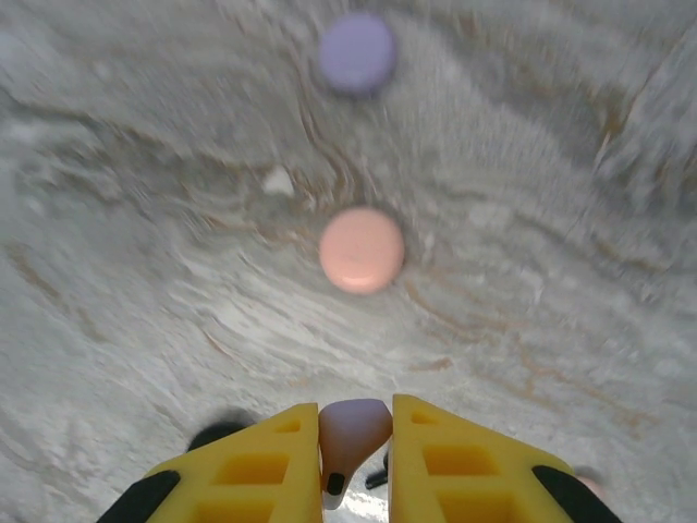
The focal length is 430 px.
To reach the lilac round disc at (359,46), which vertical direction in the picture must the pink disc at (362,244) travel? up
At a 8 cm opening, is the pink disc at (362,244) too wide for the gripper fingers? (yes/no) no
